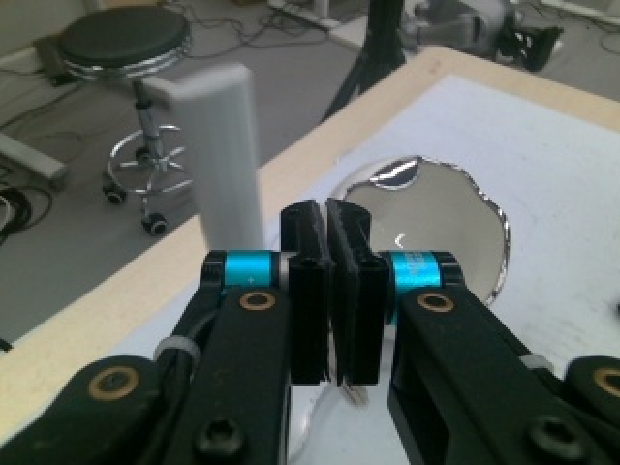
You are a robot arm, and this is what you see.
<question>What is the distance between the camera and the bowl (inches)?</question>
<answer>Approximately 13.3 inches.</answer>
